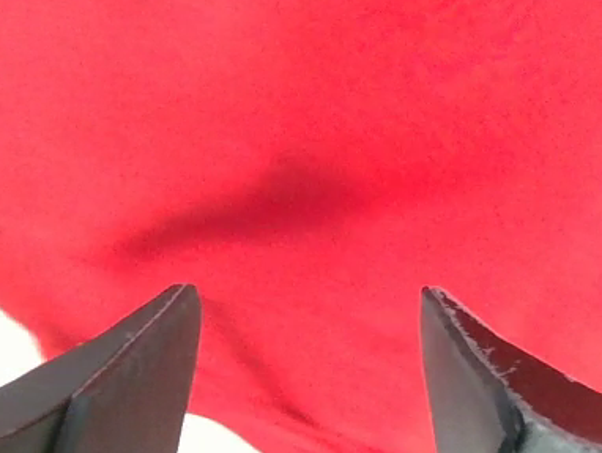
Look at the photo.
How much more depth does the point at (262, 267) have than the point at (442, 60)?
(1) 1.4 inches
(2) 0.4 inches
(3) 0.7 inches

(1)

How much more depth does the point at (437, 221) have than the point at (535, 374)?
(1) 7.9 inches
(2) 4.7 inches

(2)

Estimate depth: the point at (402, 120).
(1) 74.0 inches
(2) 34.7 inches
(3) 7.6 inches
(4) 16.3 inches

(3)

